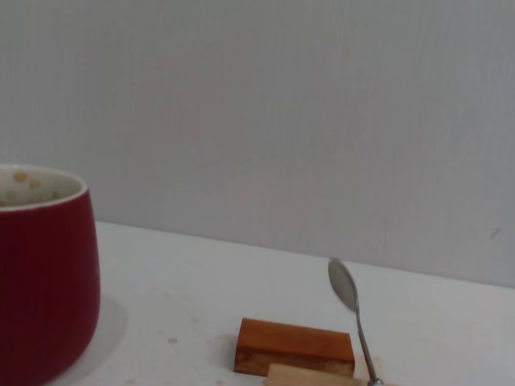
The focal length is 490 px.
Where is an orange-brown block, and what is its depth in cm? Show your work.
Location: (265, 342)
Edges: (236, 344), (354, 361)
Apparent size = sqrt((354 - 236)^2 + (361 - 344)^2) = 119 px
Actual size: about 6.1 cm
Depth = focal length * actual size / apparent size = 490 * 6.1 / 119 = 25.1 cm
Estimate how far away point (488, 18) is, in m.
0.360
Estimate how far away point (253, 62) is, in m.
0.390
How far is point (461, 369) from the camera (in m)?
0.286
